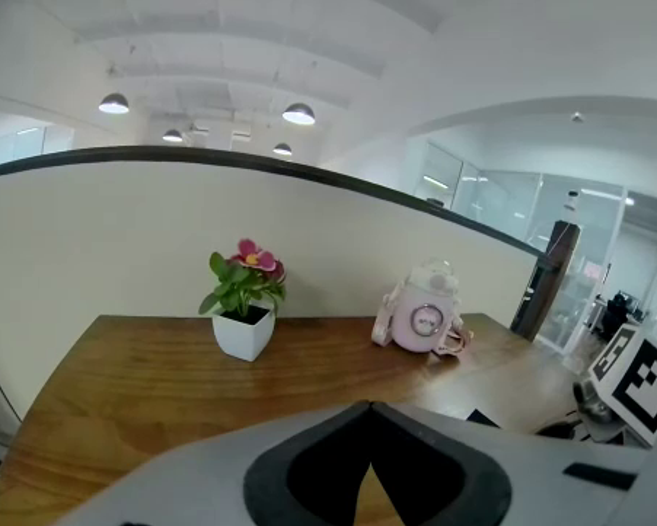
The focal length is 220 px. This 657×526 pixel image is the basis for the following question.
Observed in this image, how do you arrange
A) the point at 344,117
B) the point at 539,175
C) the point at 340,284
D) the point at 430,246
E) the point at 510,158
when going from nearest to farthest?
the point at 340,284
the point at 430,246
the point at 539,175
the point at 510,158
the point at 344,117

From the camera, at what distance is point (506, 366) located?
0.33 metres

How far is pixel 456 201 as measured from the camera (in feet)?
11.27

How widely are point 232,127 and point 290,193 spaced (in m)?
5.55

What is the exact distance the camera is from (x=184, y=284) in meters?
0.34

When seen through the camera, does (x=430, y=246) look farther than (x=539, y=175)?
No

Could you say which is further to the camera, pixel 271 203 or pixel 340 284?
pixel 340 284

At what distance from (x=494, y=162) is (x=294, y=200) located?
4.19m

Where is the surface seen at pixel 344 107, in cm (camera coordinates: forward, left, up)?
(395.1, -22.2, 308.6)

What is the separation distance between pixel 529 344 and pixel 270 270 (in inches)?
27.04

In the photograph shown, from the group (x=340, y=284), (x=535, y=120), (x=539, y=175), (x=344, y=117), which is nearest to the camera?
(x=340, y=284)

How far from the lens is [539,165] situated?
2296mm

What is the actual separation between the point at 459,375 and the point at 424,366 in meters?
0.07

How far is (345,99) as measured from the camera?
3.70 metres

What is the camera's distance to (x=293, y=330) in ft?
1.24

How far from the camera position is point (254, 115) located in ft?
14.96

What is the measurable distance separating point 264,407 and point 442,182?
3955 mm

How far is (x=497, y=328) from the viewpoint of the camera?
505 millimetres

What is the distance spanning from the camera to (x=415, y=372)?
0.992 ft

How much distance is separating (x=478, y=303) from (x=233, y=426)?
718 mm

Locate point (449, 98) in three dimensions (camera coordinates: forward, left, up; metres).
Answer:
(1.901, -1.211, 1.841)

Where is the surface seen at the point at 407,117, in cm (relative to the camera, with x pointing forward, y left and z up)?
(256.1, -96.1, 196.4)

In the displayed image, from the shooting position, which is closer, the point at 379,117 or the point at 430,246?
the point at 430,246
